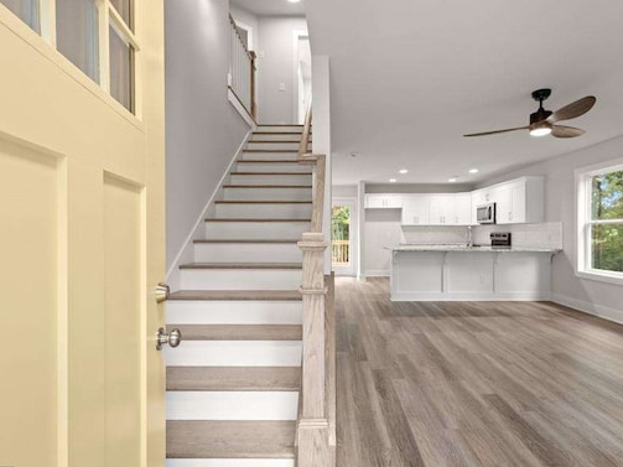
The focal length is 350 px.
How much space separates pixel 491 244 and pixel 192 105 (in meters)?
6.80

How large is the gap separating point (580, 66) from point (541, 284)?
4305mm

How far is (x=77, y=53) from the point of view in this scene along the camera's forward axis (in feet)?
2.25

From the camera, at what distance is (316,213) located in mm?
1900

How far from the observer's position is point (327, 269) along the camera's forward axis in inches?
104

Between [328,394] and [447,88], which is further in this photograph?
[447,88]

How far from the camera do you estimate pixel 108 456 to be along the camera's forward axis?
728 millimetres

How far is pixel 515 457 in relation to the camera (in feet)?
5.87

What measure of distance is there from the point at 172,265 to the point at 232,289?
1.38ft

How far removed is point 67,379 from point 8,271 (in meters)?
0.21

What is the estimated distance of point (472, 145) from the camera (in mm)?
4819

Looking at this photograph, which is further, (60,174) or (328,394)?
(328,394)

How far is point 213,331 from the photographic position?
2045 millimetres

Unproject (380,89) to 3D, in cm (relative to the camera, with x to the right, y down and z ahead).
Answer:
(63, -130, 306)

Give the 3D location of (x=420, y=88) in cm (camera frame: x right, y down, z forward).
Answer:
(98, -129, 300)

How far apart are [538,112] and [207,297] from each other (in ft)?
10.6

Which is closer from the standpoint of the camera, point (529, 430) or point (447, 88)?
point (529, 430)

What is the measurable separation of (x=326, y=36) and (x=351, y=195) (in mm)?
6710

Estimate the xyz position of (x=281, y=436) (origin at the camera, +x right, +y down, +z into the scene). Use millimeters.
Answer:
(-127, 906, 1568)

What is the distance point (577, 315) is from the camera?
184 inches

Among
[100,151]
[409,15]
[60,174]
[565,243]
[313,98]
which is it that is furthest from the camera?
[565,243]

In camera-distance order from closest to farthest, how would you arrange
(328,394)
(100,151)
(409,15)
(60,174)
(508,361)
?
(60,174) < (100,151) < (328,394) < (409,15) < (508,361)

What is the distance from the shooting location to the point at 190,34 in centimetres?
271
